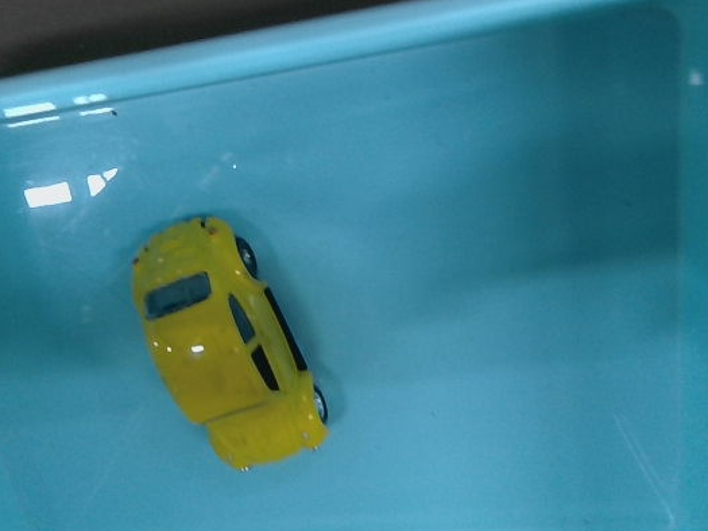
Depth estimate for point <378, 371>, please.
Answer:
9.9 in or so.
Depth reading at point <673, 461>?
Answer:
The depth is 10.1 in.
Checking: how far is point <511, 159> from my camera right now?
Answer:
I'd say 8.6 in.
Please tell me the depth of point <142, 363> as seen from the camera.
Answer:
It's 10.2 in away.
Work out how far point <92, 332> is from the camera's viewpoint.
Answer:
It's 10.1 in away.
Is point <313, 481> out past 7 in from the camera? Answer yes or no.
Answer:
Yes.
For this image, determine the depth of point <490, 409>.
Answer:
Looks like 10.0 in.
